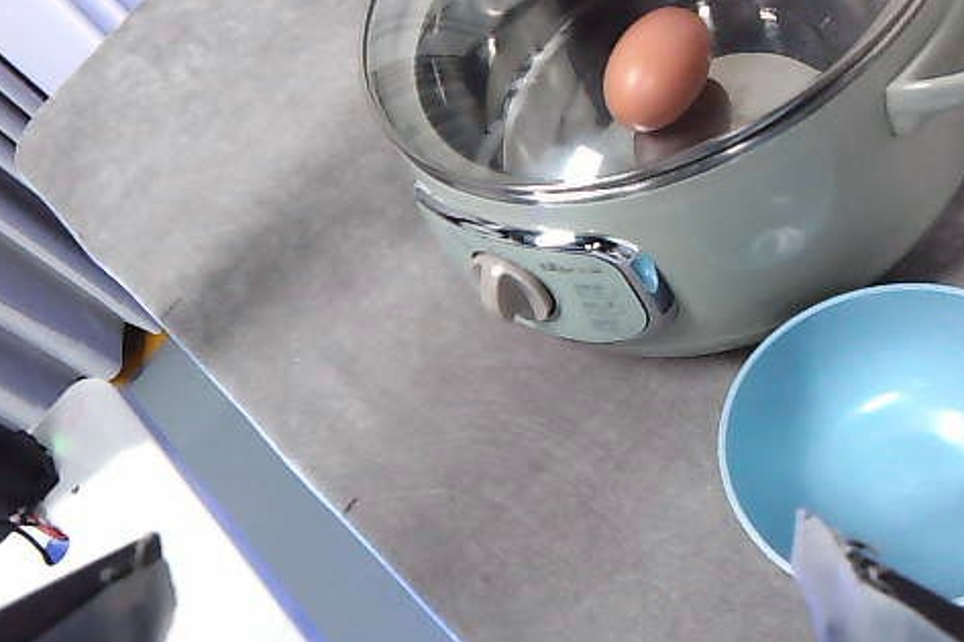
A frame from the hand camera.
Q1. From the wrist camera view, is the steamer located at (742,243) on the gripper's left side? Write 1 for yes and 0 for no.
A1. 0

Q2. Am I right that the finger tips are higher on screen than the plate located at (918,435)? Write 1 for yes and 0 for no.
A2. 0

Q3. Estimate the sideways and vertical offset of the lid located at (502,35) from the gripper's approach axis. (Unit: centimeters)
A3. 0.5 right, 6.7 up

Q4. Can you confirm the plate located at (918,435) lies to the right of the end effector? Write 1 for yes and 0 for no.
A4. 1

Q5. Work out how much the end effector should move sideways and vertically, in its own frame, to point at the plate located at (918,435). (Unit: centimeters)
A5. 16.2 right, 7.4 down

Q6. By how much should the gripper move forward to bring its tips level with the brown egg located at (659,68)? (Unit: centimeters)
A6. 30.2

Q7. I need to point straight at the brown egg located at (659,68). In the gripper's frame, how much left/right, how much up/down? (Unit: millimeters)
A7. 71 right, 54 up

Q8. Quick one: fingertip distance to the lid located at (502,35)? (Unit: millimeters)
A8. 374

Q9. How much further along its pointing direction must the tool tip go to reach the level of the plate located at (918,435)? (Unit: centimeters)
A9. 20.5

